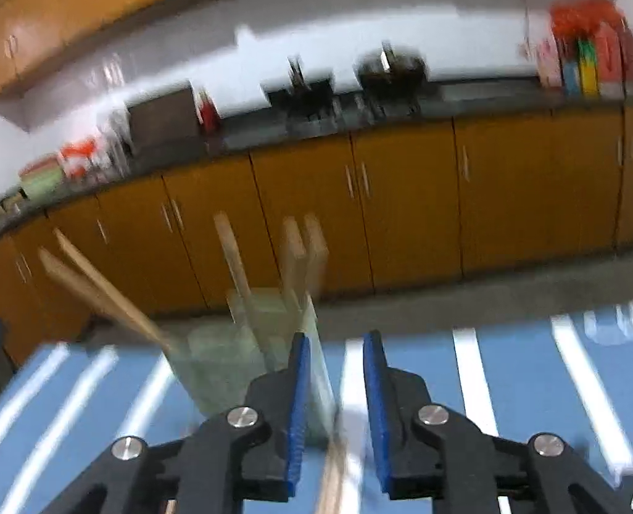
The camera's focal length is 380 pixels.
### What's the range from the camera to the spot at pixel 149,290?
1.704 m

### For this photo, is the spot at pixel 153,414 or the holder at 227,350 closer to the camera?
the holder at 227,350

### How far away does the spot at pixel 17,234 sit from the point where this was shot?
1.364 m

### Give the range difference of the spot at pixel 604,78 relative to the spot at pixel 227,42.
-0.433 m

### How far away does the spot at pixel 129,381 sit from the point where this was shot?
0.477 m

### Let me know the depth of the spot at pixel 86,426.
0.403 m

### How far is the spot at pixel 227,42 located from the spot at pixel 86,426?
1.839 m

